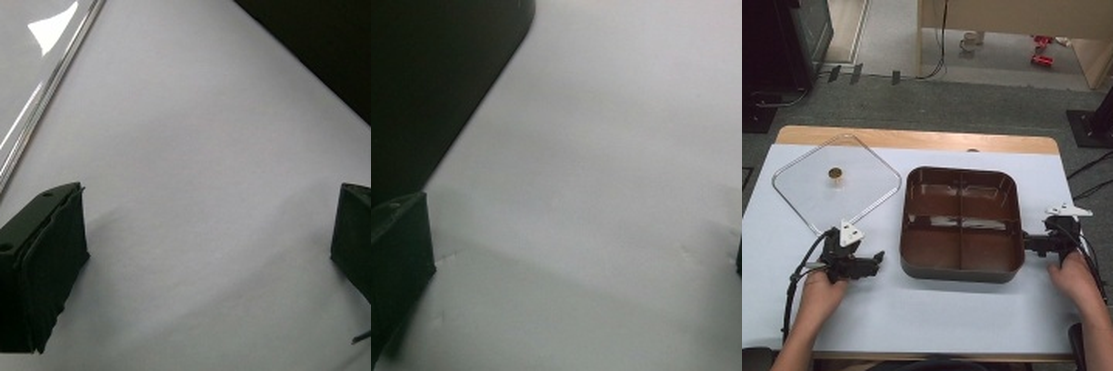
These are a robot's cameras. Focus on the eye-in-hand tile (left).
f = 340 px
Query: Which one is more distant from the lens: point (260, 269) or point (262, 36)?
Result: point (262, 36)
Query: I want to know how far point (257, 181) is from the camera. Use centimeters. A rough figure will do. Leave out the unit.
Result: 12
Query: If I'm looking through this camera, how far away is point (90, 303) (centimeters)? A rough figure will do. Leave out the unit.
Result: 10
